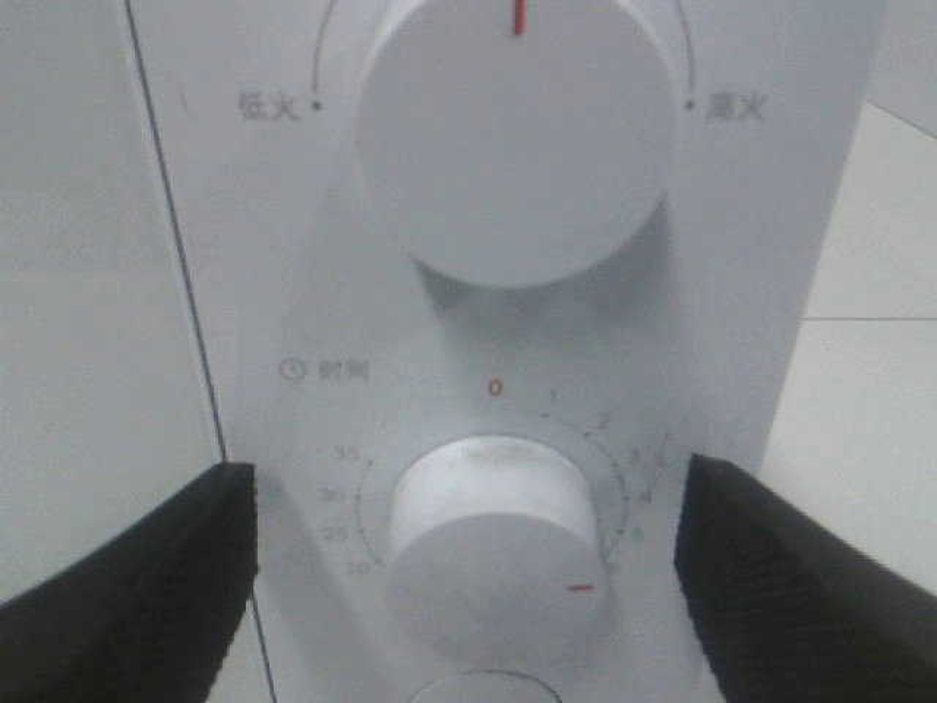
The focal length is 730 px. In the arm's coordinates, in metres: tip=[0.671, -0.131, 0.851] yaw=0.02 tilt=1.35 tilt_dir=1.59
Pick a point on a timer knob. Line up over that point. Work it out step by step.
Timer knob: at (492, 551)
Spot straight below the gripper: (470, 513)
Error right in the picture: about 0.004 m
Error up in the picture: about -0.008 m
Picture right, in the arm's axes = (cos(yaw), sin(yaw)) = (cos(0.02), sin(0.02)) = (1.000, 0.020)
Picture up, in the arm's axes = (-sin(yaw), cos(yaw)) = (-0.020, 1.000)
Move = error right * picture right + error up * picture up = 0.004 * (1.000, 0.020) + (-0.008) * (-0.020, 1.000) = (0.004, -0.008) m
Target = tip + move = (0.671, -0.131) + (0.004, -0.008) = (0.675, -0.139) m
Distance to move = sqrt(0.004^2 + (-0.008)^2) = 0.009 m
Lined up to begin with (within 0.02 m)? 0.009 < 0.02, so yes
